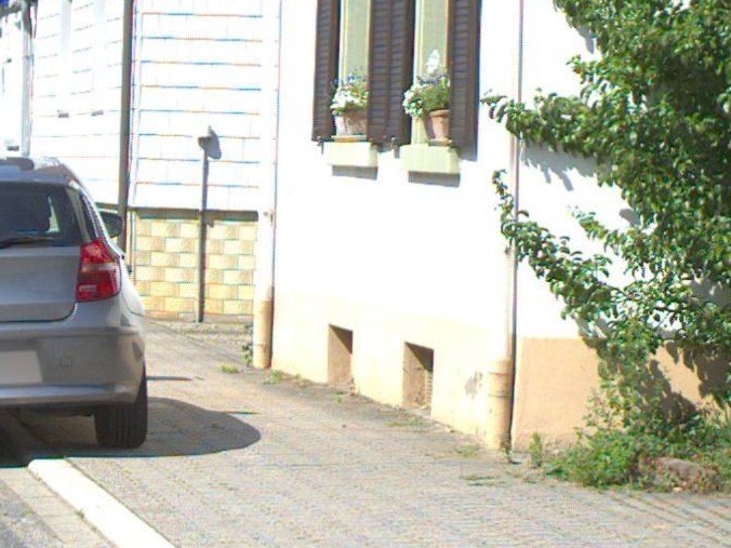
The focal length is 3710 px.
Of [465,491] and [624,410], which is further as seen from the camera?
[624,410]

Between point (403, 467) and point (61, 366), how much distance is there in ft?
5.71

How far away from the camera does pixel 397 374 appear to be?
69.5ft

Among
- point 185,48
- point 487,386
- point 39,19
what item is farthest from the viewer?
point 39,19

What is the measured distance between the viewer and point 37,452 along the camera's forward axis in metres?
17.5

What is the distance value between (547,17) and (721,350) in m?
1.78

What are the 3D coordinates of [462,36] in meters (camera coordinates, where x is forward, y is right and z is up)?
(20.34, 0.53, 1.29)

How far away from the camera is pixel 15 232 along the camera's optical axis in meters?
17.1

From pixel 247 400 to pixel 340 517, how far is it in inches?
225

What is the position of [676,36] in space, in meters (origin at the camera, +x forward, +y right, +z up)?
(16.38, 1.37, 1.04)

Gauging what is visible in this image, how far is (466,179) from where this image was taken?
1982cm

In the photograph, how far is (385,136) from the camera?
21708 mm

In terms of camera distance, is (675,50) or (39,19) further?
(39,19)

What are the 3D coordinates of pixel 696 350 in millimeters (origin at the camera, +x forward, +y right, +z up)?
(17636, 1562, -362)

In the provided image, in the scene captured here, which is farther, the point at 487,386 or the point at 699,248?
the point at 487,386

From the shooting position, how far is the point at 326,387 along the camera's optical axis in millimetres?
21454

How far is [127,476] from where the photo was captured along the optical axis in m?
15.9

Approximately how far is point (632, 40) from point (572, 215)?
872mm

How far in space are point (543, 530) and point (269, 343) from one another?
1218 centimetres

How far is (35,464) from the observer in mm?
16925

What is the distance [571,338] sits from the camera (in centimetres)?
1772

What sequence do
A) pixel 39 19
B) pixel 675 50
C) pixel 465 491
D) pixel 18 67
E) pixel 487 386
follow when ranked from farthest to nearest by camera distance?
pixel 18 67 → pixel 39 19 → pixel 487 386 → pixel 675 50 → pixel 465 491

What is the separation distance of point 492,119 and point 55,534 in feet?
19.1
